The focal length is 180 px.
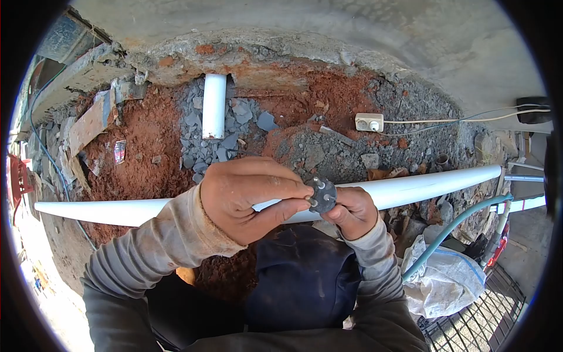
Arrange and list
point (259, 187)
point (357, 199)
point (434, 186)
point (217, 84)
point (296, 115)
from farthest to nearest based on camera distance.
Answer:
point (296, 115) > point (217, 84) > point (434, 186) > point (357, 199) > point (259, 187)

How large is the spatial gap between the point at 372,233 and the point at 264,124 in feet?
2.295

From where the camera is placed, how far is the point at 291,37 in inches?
14.91

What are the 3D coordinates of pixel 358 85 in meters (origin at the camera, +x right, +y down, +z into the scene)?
(0.287, -0.354, 0.589)

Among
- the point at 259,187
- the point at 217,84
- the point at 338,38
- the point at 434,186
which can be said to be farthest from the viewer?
the point at 217,84

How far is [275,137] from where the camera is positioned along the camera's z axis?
2.071 ft

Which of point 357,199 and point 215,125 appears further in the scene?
point 215,125

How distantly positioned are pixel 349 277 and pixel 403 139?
55.8 cm

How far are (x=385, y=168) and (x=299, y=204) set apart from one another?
1.773 ft

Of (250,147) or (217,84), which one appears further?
(250,147)

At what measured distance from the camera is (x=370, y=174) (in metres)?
0.540

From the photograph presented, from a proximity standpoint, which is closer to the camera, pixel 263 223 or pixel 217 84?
pixel 263 223

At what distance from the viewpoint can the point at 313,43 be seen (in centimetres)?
40.5

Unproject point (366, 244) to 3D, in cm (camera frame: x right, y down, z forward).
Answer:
(12.1, 9.8, 23.0)

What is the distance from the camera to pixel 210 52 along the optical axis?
39.5 centimetres

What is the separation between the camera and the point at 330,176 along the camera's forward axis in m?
0.573

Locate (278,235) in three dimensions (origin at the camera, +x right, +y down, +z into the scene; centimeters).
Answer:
(-1.0, 11.0, 32.6)

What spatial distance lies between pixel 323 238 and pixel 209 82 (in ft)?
2.188

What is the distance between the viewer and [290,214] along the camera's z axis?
15.7 cm

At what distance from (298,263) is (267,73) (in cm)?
59.6

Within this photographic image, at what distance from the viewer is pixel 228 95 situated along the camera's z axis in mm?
712

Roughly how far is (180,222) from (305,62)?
0.586 m

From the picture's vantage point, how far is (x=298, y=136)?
565 mm
